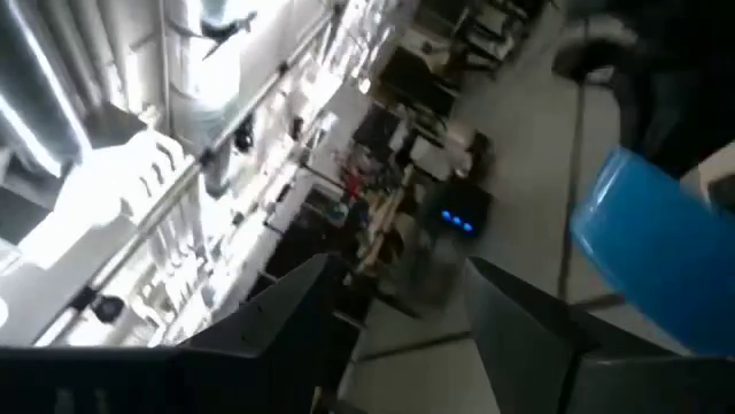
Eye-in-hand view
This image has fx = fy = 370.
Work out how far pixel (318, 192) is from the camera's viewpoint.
465.3 cm from the camera.
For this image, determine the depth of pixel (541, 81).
Around 425.3 cm.
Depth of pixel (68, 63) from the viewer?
Around 226.6 cm.
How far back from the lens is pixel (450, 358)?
Looks like 280.6 cm.
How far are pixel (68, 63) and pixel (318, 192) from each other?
About 276.6 cm.
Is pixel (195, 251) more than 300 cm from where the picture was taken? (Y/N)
Y.
